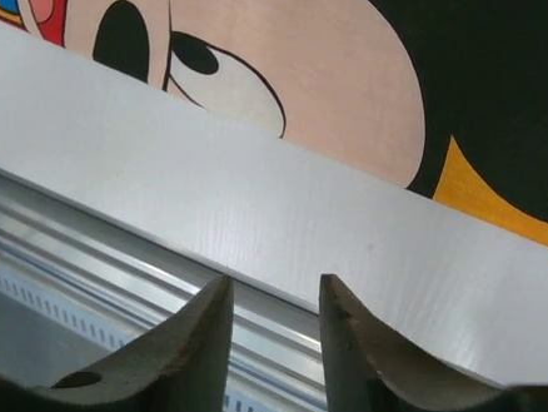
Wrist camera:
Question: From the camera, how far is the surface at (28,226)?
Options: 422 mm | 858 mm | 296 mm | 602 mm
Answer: 422 mm

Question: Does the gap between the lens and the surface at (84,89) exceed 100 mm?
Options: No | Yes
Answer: Yes

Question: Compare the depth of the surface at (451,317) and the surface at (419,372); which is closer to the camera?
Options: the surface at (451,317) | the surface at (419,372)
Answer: the surface at (419,372)

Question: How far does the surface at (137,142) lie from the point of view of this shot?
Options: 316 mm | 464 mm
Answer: 316 mm

